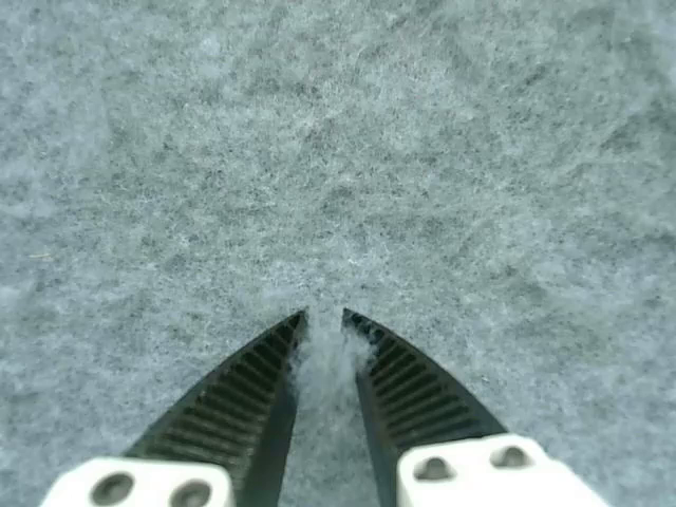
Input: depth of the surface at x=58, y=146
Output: From where the picture was taken, the surface at x=58, y=146 is about 0.143 m away.
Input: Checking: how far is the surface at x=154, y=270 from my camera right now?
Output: The range from the camera to the surface at x=154, y=270 is 0.139 m.
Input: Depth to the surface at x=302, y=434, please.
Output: From the lens, the surface at x=302, y=434 is about 0.133 m away.
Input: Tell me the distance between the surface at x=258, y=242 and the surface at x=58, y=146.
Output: The Euclidean distance from the surface at x=258, y=242 to the surface at x=58, y=146 measures 0.067 m.
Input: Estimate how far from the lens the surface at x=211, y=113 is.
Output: The distance from the camera to the surface at x=211, y=113 comes out to 0.141 m.
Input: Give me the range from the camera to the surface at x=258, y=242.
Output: From the viewpoint of this photo, the surface at x=258, y=242 is 0.138 m away.
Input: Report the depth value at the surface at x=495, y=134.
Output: Relative to the camera, the surface at x=495, y=134 sits at a depth of 0.136 m.
